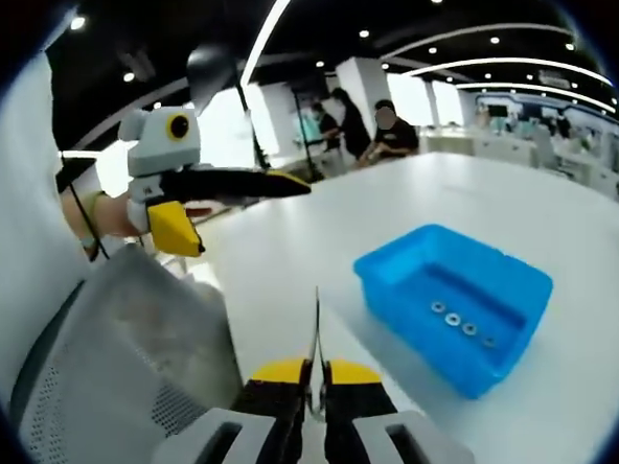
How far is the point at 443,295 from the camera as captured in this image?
0.198 meters

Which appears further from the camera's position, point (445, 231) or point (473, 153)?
point (473, 153)

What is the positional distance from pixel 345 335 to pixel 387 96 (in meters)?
4.421

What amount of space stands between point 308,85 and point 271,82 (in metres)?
2.791

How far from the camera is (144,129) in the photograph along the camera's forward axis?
13.9 cm

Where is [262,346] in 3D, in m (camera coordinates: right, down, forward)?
(-0.049, 0.118, 0.205)

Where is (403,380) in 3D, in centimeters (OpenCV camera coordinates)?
(7.4, 11.6, 13.3)

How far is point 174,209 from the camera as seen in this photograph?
0.121m

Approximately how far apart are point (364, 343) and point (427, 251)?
0.453 feet

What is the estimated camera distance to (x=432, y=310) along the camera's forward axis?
0.184 m

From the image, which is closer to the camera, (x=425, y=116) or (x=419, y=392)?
(x=419, y=392)

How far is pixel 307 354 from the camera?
18.4 cm

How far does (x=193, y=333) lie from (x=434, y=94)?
6776mm

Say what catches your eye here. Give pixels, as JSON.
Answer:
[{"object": "tweezers", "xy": [317, 333]}]

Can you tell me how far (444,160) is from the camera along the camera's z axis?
84.1 centimetres

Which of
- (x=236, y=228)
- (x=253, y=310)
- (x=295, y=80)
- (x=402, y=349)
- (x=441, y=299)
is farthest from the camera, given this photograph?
(x=295, y=80)

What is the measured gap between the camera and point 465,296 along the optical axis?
0.184m

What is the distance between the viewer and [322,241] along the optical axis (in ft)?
1.287
